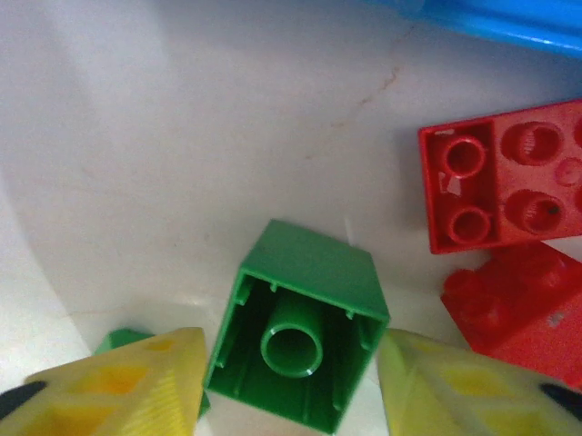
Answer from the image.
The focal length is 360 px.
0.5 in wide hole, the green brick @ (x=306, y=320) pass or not no
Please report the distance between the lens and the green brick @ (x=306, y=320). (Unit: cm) 7.7 cm
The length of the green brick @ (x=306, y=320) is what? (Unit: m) 0.050 m
